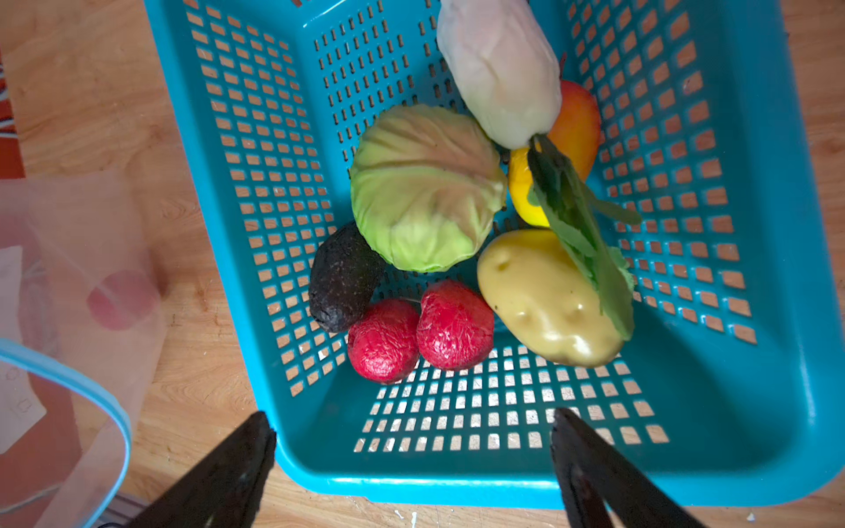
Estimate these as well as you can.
Straight-line range from the fingertips to the green cabbage at x=429, y=184: ten centimetres.
Straight-line range from the fingertips to the avocado: twelve centimetres.
Straight-line range from the fingertips to the red radish at x=456, y=320: ten centimetres.
